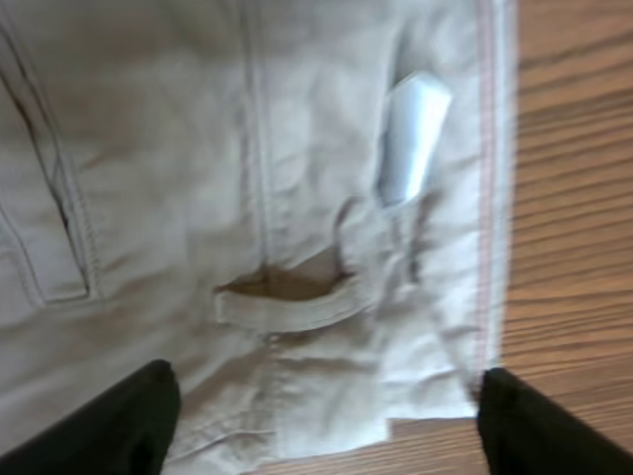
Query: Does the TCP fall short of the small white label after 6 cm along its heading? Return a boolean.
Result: True
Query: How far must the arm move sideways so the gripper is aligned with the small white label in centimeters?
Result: Right 3.3 cm
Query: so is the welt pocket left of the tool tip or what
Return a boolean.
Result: True
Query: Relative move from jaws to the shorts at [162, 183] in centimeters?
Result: Left 6.4 cm, up 1.1 cm, forward 9.1 cm
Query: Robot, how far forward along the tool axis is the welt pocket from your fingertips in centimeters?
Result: Approximately 8.2 cm
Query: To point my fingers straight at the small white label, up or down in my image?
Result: Up
